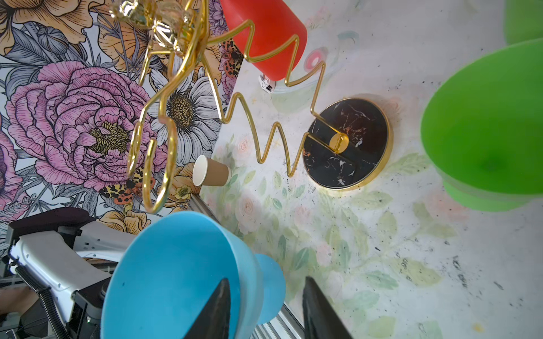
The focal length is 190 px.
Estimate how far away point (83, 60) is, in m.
0.488
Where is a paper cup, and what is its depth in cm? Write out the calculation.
Location: (212, 173)
Endpoints: (193, 167), (226, 182)
Size in the image = √((226 − 193)² + (182 − 167)²) = 36 px
Real size ≈ 10.7 cm
Distance from the camera = focal length × real size ÷ size in the image = 190 × 10.7 ÷ 36 = 56.5 cm
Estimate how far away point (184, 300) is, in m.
0.146
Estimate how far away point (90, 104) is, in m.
0.523
